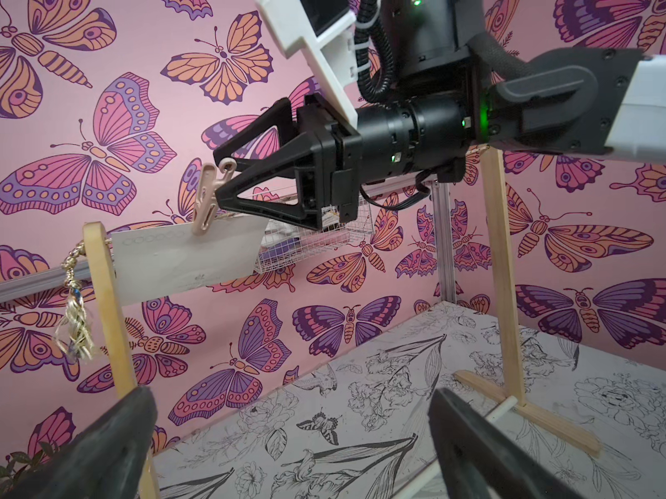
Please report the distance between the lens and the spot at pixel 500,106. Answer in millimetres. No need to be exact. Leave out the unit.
209
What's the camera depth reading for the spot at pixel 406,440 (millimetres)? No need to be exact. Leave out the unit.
535
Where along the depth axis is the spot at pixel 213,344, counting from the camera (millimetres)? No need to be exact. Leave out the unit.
610
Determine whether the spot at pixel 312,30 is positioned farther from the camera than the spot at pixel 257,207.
no
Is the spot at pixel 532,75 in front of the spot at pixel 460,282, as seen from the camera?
yes
